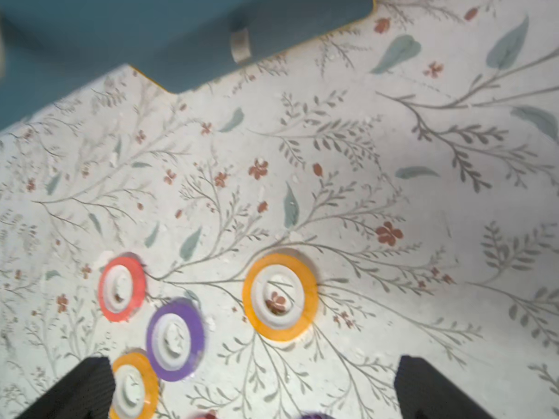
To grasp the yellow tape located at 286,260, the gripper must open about 2.2 inches.
